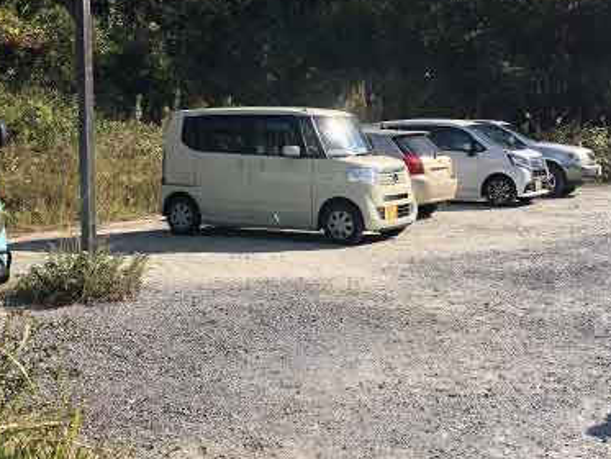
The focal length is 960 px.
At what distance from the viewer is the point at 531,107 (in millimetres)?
26237

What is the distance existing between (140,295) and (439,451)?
4607 millimetres

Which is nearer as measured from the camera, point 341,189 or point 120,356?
point 120,356

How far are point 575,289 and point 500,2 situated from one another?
19.0 metres

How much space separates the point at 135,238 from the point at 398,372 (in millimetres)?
7366

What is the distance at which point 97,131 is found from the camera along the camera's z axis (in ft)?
61.0

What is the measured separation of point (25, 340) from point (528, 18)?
2457 centimetres

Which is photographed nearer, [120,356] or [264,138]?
[120,356]

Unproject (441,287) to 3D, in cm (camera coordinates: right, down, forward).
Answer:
(133, 57, 937)

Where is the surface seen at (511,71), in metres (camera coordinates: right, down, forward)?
(5.59, -4.28, 25.81)

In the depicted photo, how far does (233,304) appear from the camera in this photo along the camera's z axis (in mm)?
8630

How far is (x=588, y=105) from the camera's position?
25.8 m

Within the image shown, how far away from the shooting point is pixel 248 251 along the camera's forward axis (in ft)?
38.9

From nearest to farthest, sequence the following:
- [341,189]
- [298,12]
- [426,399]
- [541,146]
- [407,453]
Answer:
[407,453], [426,399], [341,189], [541,146], [298,12]

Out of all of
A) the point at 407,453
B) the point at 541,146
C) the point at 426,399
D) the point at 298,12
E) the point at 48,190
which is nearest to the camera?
the point at 407,453

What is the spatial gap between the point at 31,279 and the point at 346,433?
4.36 m

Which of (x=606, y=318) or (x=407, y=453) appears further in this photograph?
(x=606, y=318)

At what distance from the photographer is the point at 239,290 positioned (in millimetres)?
9292

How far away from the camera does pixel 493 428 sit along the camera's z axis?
533cm

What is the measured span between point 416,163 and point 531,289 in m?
5.37

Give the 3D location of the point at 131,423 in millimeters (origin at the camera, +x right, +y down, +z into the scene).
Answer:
(-965, 1078, 5392)

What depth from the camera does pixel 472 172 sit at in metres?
17.0

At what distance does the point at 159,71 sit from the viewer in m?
24.6
